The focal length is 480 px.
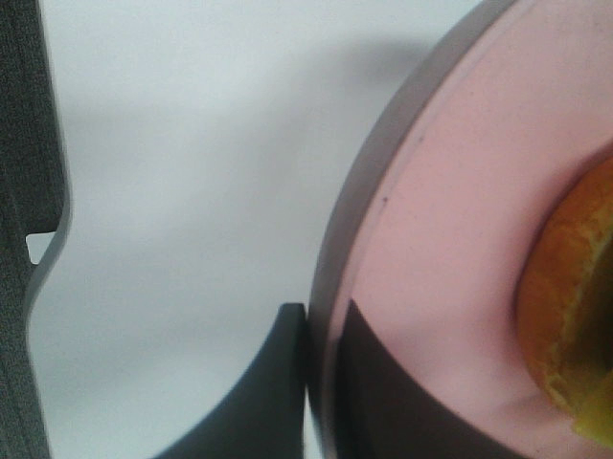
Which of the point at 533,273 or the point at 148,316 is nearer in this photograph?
the point at 533,273

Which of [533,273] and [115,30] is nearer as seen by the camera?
[533,273]

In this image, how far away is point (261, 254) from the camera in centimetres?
24.4

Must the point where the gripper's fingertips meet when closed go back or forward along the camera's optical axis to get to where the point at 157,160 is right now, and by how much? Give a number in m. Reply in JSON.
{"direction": "forward", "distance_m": 0.079}

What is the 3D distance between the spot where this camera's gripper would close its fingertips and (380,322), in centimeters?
1.9

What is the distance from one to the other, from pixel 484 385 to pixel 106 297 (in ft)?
0.503

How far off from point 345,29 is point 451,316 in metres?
0.147

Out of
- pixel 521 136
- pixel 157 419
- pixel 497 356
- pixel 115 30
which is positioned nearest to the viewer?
pixel 521 136

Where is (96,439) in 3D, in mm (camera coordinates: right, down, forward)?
(-100, 108, 230)

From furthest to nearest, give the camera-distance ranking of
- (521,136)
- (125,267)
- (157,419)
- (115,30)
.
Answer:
(157,419)
(125,267)
(115,30)
(521,136)

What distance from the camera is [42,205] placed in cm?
18.5

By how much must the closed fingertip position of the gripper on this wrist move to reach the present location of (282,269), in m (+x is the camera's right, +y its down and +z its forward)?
(-0.013, -0.001, 0.134)

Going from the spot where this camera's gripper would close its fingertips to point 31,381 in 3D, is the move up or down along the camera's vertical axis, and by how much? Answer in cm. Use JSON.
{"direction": "down", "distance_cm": 4.1}

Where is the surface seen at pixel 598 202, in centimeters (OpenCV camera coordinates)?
(7.9, -0.3, 13.1)

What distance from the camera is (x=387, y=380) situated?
0.084m

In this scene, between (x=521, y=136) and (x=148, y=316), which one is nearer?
(x=521, y=136)

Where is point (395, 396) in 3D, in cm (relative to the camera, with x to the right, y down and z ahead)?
(1.4, 2.9, 7.7)

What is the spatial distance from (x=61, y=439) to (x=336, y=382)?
0.197 meters

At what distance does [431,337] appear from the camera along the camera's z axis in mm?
134

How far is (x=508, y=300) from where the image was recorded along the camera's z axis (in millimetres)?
143

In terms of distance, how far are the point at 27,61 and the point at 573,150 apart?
0.175 meters

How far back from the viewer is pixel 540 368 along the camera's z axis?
0.136m

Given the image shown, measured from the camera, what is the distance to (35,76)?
0.169 metres

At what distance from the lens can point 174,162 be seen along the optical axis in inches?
8.01

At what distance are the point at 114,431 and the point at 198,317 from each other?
6.7 cm

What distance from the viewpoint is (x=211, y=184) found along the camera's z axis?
21.6 cm

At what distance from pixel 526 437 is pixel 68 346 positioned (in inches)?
7.05
